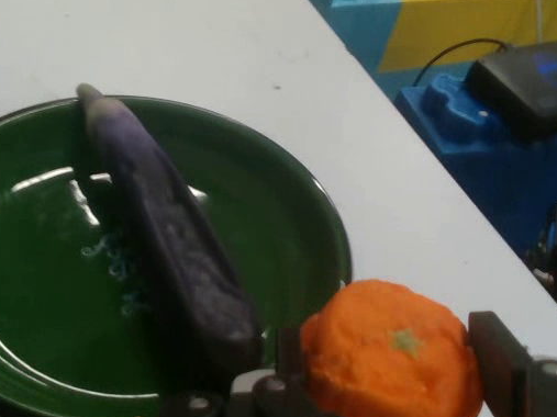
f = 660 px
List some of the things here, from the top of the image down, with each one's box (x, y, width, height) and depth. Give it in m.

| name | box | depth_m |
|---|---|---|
| blue plastic block | [374, 61, 98, 40] | 1.373 |
| purple eggplant | [77, 84, 186, 302] | 0.309 |

